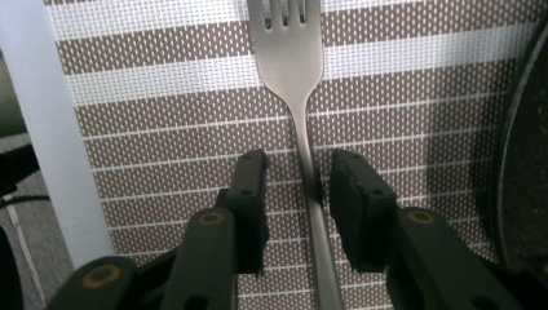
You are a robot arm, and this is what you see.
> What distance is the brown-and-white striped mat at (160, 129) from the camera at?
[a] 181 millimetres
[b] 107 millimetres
[b]
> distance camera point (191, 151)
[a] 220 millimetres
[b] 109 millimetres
[b]
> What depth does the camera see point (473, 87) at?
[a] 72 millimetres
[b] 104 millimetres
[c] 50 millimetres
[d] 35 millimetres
[b]
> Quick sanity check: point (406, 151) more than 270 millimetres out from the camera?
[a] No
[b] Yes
[a]
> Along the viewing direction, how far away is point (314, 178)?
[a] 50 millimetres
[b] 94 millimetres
[b]
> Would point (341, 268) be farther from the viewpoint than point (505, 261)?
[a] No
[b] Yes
[b]
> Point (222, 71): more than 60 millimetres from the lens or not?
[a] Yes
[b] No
[a]
